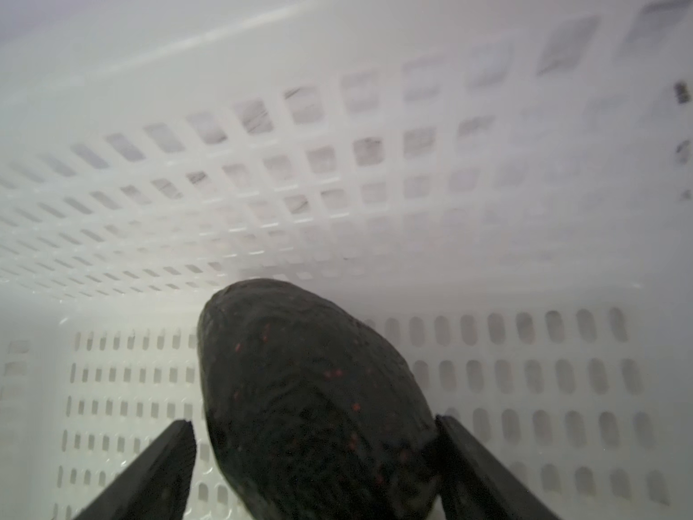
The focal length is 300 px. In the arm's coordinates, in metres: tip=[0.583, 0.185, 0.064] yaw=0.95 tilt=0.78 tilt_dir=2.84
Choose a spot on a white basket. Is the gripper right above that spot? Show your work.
White basket: pixel (477, 165)
Spot straight below the gripper: (305, 433)
Offset right in the image ~ 0.052 m
Offset up in the image ~ 0.063 m
Image right, in the arm's axes = (cos(yaw), sin(yaw)) = (cos(0.95), sin(0.95)) = (0.582, 0.813)
Image up, in the arm's axes = (-sin(yaw), cos(yaw)) = (-0.813, 0.582)
Move = offset right * image right + offset up * image up = 0.052 * (0.582, 0.813) + 0.063 * (-0.813, 0.582) = (-0.021, 0.079) m
New position = tip + move = (0.583, 0.185) + (-0.021, 0.079) = (0.562, 0.264) m
Distance to move = sqrt((-0.021)**2 + 0.079**2) = 0.082 m
Lined up (within 0.02 m)? 0.082 >= 0.02, so no
